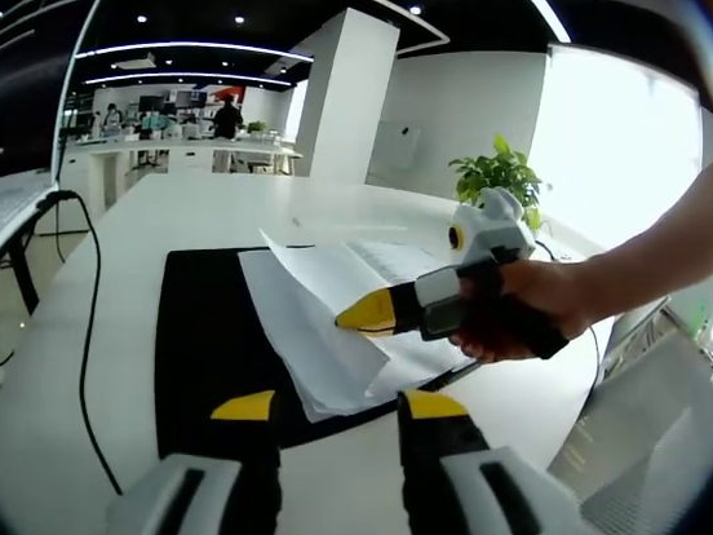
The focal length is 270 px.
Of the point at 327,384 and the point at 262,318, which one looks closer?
the point at 327,384

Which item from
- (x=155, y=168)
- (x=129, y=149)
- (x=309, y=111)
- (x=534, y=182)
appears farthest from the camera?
(x=155, y=168)

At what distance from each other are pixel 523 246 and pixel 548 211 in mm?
2535

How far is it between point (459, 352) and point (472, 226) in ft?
0.470

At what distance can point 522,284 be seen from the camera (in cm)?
17.9

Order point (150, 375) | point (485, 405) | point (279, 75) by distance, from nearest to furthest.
1. point (150, 375)
2. point (485, 405)
3. point (279, 75)

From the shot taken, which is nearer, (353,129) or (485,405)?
(485,405)

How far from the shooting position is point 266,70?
17.088 ft

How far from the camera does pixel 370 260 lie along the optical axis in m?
0.438

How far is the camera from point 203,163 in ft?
6.278

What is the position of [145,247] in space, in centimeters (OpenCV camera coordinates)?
(-32.9, -3.2, 33.2)

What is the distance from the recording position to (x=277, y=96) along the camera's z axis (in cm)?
588.5

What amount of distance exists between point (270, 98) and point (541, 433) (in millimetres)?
7649

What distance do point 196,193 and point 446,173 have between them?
291.5 centimetres

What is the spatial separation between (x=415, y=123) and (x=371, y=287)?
3.605 m

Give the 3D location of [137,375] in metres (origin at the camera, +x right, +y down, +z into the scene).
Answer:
(-0.181, 0.091, 0.159)

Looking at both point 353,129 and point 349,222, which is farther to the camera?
point 353,129

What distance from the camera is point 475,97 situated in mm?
2503

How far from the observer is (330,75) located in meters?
2.345

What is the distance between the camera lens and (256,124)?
4.488 metres

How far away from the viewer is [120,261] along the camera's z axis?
28.3cm

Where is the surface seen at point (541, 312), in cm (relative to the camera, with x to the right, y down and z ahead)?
(14.5, 3.4, 17.5)

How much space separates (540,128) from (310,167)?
8.111ft
